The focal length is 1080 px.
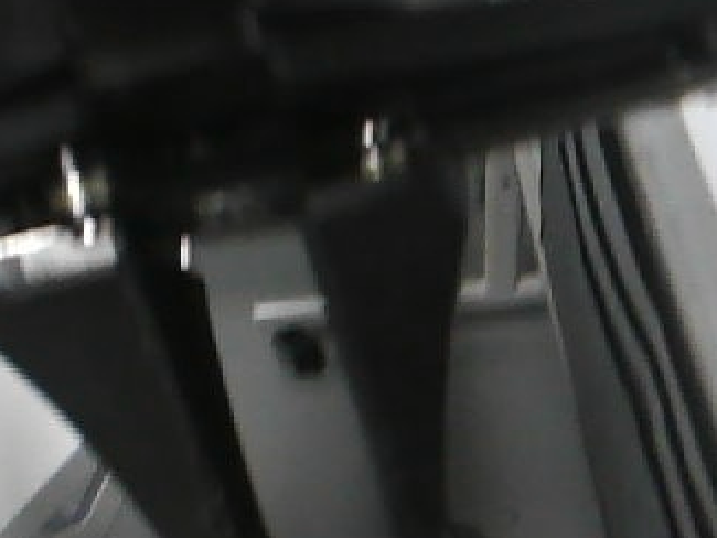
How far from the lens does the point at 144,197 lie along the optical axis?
0.143m

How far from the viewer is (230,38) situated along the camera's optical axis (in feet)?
0.446

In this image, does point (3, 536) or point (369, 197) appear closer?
point (369, 197)

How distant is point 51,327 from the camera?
0.141m

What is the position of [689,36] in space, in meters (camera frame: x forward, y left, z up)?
(0.143, -0.043, 0.030)

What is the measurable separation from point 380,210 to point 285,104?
0.061 feet

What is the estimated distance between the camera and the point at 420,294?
0.459ft

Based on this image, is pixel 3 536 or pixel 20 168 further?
pixel 3 536

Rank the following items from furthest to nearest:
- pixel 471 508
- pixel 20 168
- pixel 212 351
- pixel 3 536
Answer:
pixel 471 508
pixel 3 536
pixel 212 351
pixel 20 168

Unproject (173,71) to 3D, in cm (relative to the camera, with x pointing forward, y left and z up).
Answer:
(13.6, 2.3, 2.5)

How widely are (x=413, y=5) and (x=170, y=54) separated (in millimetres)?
43

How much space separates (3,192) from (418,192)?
0.053 m

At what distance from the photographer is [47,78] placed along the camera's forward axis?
13.9 centimetres

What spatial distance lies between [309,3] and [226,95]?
1.6cm

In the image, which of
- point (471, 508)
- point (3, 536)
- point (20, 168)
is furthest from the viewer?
point (471, 508)

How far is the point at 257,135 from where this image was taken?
14.3cm

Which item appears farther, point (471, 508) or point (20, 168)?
point (471, 508)

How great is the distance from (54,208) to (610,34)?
0.245 feet

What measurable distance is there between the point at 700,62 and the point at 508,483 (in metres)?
1.056

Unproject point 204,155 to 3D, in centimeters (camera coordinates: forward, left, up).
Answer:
(14.3, 2.0, 1.5)

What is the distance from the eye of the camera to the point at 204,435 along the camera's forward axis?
0.145 m

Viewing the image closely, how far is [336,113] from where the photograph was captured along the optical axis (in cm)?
14.2

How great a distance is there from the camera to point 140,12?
0.446 feet
